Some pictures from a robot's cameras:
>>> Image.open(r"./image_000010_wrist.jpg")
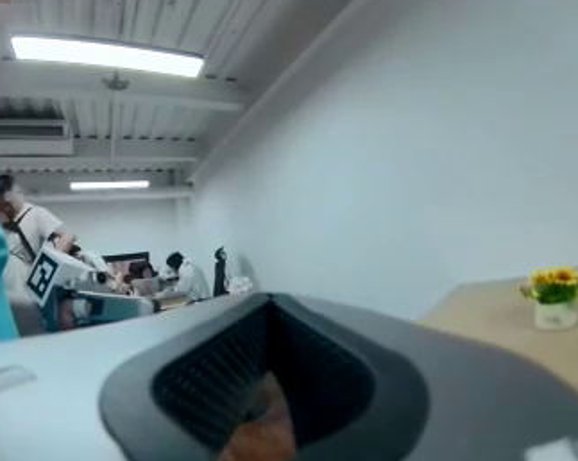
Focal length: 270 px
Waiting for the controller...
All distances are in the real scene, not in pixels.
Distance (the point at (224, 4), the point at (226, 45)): 0.46 m.
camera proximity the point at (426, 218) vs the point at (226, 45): The point at (426, 218).
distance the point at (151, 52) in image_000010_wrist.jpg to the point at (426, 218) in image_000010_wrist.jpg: 1.85 m.
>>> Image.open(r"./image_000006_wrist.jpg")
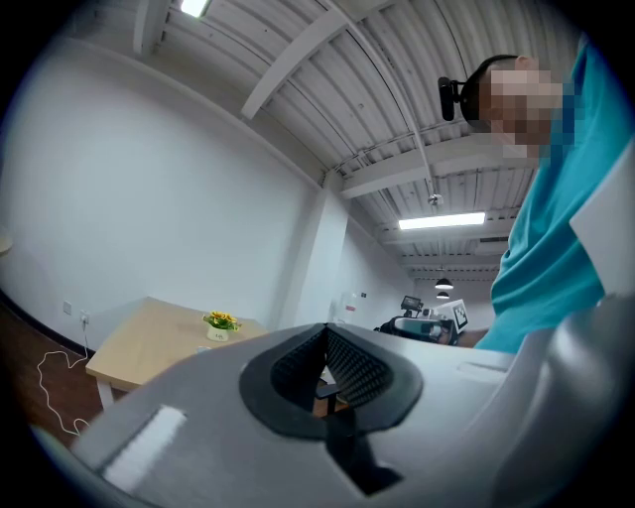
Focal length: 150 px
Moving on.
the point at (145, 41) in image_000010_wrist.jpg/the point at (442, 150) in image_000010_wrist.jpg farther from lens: The point at (145, 41) in image_000010_wrist.jpg.
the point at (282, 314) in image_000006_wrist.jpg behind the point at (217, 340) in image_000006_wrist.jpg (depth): 0.94 m.
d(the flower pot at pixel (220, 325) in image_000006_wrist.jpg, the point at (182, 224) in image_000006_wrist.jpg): 0.90 m.
